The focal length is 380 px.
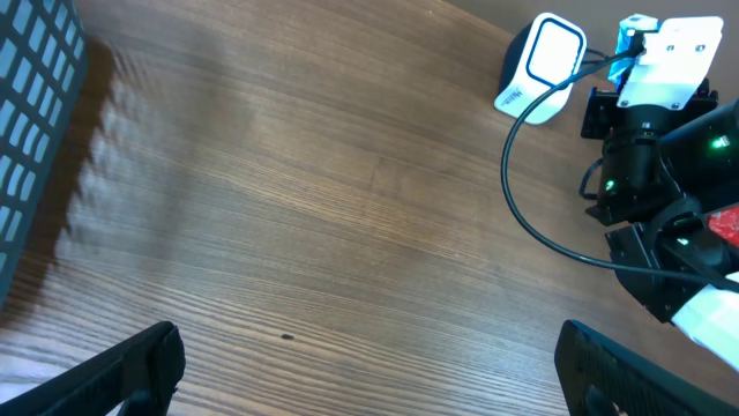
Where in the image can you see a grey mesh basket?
[28,104]

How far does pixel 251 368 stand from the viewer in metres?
0.39

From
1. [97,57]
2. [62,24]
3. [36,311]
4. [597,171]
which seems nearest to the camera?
[62,24]

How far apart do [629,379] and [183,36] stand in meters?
0.52

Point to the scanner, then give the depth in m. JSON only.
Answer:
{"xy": [540, 64], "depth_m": 0.502}

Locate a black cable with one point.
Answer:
(515, 212)

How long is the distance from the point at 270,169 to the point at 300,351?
21.0 centimetres

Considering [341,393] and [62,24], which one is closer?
[62,24]

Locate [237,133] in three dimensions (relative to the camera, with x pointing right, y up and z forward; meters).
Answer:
(-0.156, 0.089, 0.438)

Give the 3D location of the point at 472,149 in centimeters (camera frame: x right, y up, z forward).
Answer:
(14.5, 8.4, 52.8)

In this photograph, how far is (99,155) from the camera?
0.39 metres

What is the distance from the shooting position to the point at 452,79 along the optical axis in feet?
1.78

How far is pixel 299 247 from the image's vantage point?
433mm

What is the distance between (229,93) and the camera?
445mm

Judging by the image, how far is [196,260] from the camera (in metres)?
0.40

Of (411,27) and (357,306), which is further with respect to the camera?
(411,27)

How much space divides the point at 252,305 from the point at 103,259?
6.09 inches

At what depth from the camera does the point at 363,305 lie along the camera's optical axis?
441 mm

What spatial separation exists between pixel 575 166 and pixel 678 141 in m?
0.30

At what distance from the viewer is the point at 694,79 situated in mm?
325
